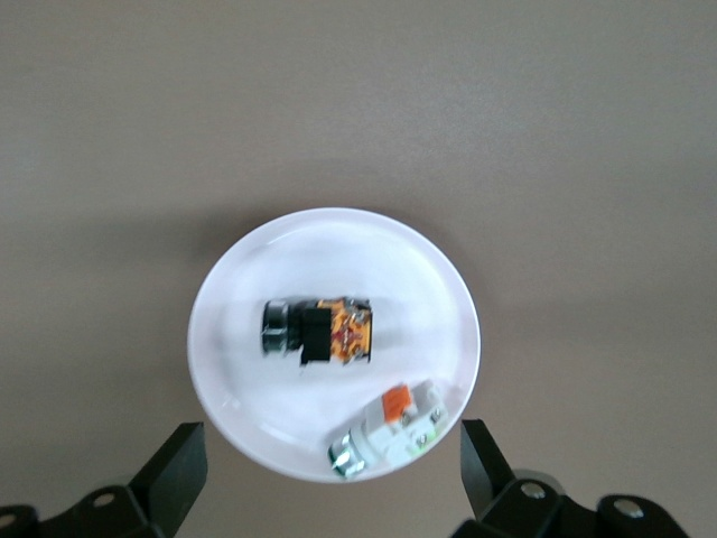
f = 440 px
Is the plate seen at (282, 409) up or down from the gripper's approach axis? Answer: Down.
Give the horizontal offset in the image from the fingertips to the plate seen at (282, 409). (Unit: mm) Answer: Left 42 millimetres.
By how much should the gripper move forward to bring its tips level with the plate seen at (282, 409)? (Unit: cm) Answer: 12.9 centimetres.
